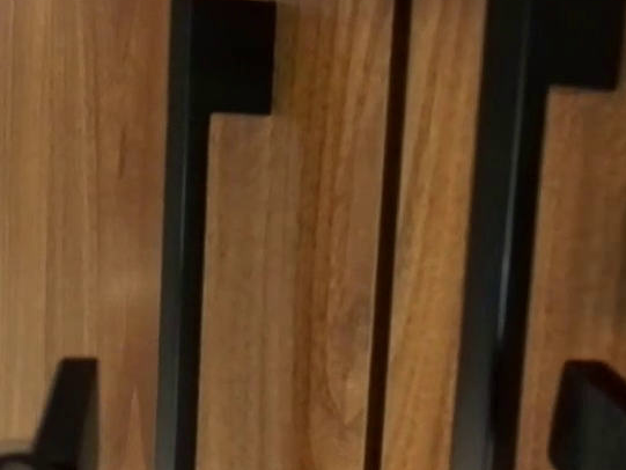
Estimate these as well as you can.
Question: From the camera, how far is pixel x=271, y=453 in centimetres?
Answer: 27.0

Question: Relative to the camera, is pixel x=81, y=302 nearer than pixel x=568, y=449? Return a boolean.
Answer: false

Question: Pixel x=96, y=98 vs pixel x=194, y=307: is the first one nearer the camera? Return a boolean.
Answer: false

